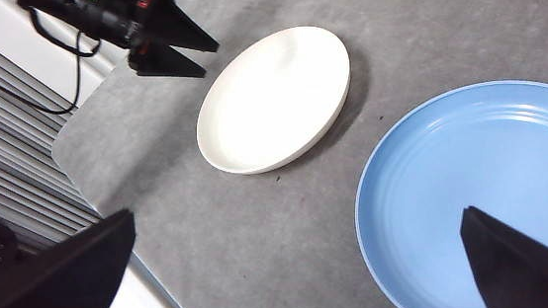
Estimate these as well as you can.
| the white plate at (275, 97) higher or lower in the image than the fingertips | higher |
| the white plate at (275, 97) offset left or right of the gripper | left by 2.6 centimetres |
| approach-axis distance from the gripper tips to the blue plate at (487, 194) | 18.5 centimetres |
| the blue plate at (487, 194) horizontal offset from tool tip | right by 14.0 centimetres |
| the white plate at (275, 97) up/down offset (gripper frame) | down by 9.8 centimetres |
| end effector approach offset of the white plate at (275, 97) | 39.2 centimetres |
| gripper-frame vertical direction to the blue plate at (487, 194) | down |
